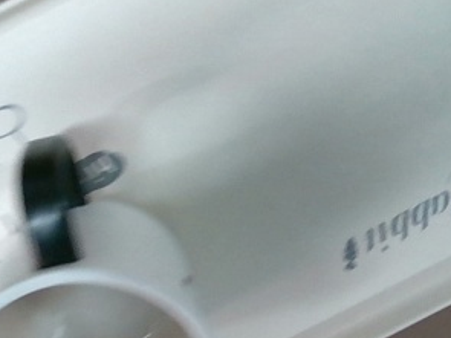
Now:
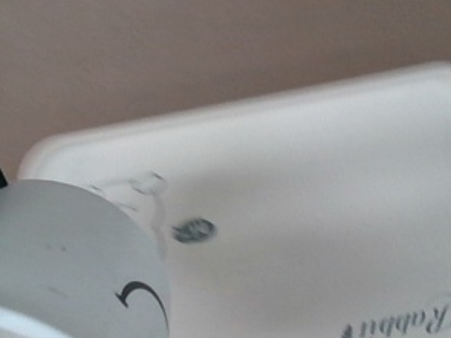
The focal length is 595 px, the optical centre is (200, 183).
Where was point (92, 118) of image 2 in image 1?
out of view
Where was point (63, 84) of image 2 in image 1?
out of view
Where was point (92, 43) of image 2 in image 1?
out of view
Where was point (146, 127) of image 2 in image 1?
out of view
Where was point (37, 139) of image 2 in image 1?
out of view
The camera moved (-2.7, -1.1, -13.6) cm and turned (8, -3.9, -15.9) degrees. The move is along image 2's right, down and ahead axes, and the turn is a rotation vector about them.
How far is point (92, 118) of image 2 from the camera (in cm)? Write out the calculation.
Match in image 1: out of view, so can't triangulate
Estimated depth ~ 38.6 cm
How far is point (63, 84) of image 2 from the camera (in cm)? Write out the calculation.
Match in image 1: out of view, so can't triangulate
Estimated depth ~ 38.2 cm
